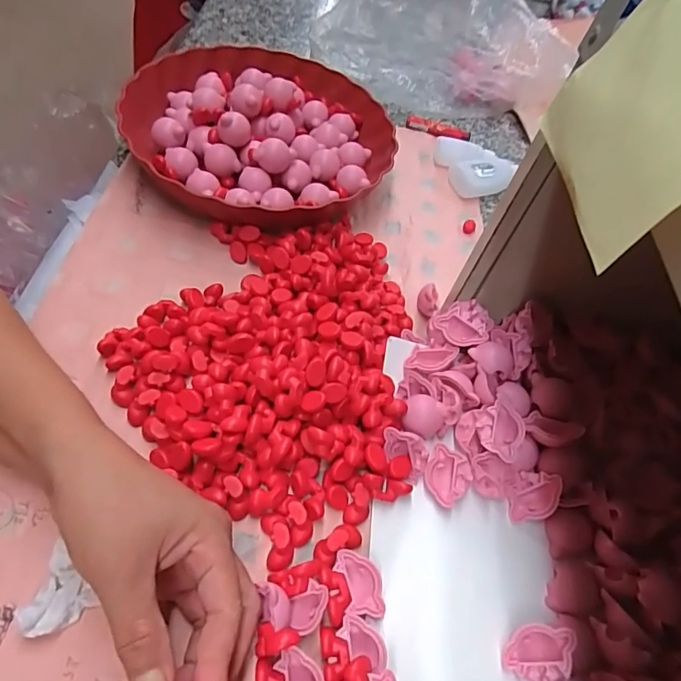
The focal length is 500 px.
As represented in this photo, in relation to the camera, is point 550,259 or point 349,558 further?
point 550,259

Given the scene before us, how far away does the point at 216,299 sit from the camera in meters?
0.38

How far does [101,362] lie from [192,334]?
0.209ft

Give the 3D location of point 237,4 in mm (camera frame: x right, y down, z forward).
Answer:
(-145, -473, 699)

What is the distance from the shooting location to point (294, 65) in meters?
0.54

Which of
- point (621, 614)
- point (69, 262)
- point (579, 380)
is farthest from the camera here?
point (69, 262)

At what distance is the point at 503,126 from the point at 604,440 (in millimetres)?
435

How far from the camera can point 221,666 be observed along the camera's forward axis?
220 mm

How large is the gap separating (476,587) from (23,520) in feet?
0.88

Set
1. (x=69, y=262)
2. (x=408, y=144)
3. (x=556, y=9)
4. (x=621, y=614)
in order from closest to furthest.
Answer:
(x=621, y=614)
(x=69, y=262)
(x=408, y=144)
(x=556, y=9)

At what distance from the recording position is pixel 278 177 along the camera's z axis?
453mm

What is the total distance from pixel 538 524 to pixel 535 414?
0.07 m

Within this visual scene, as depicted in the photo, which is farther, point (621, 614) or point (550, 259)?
point (550, 259)

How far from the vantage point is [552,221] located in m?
0.31

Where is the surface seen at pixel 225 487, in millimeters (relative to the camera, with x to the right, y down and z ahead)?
(-69, 88, 298)

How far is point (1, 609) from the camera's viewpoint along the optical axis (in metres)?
0.26

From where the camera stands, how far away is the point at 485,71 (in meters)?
0.59

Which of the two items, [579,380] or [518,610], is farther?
[579,380]

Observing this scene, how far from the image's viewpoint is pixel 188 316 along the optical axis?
359 mm

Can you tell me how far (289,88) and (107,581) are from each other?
45.1cm

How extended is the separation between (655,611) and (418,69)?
58.3 centimetres

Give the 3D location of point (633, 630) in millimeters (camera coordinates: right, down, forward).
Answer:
(158, 157, 269)

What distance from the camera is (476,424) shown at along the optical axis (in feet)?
1.07
